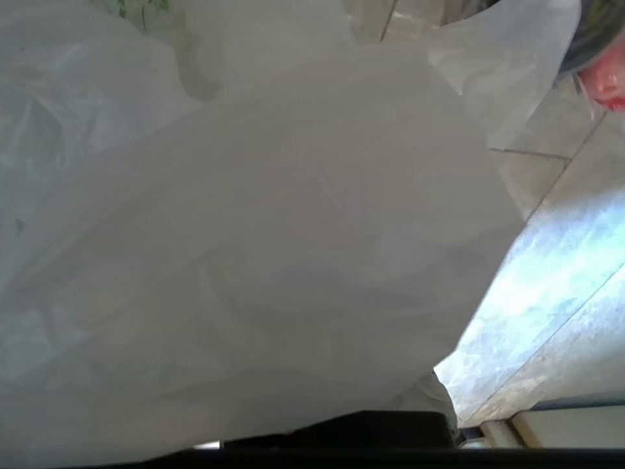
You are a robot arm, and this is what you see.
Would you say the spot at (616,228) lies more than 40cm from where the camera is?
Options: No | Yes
Yes
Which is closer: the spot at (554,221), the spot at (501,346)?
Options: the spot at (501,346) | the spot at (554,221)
the spot at (554,221)
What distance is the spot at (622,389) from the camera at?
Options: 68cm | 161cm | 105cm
161cm
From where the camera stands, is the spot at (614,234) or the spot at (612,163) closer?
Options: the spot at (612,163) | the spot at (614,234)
the spot at (612,163)
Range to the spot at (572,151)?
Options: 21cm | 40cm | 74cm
74cm
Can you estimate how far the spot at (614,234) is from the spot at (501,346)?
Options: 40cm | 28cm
40cm
